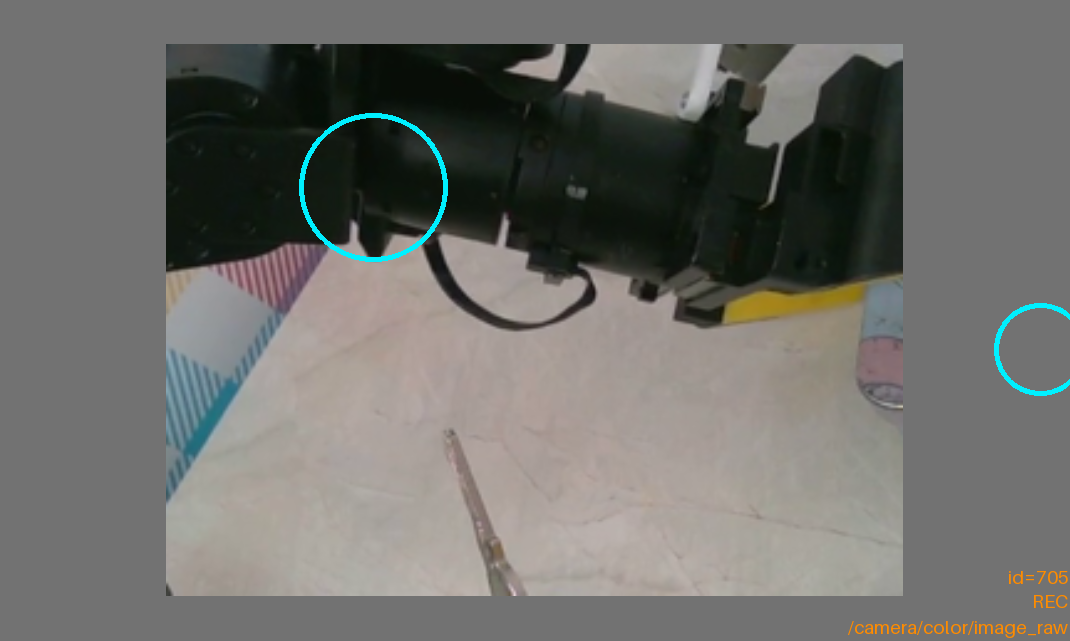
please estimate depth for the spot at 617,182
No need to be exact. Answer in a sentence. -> That's 23 centimeters.
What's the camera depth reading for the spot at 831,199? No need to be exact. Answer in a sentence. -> The spot at 831,199 sits about 20 centimeters away.
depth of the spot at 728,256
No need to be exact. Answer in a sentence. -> Its depth is about 21 centimeters.
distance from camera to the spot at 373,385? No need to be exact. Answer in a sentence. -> The spot at 373,385 sits about 54 centimeters away.
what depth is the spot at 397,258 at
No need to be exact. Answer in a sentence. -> The depth is 62 centimeters.
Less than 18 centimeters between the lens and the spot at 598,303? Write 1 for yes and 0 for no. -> 0
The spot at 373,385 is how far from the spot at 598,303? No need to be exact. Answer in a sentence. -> It's about 20 centimeters.
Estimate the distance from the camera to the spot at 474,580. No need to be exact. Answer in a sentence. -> It's roughly 38 centimeters from the lens.
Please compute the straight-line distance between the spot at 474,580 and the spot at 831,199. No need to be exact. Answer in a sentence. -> It's about 27 centimeters.
